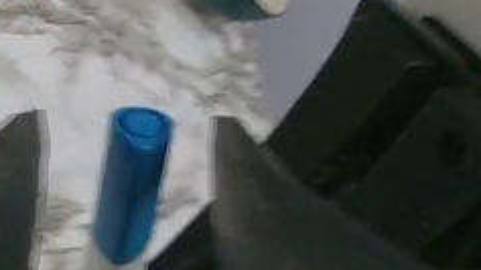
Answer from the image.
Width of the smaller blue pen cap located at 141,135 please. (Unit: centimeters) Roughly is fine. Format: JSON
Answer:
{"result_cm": 1}
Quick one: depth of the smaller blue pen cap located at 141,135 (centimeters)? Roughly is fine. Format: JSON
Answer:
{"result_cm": 14}
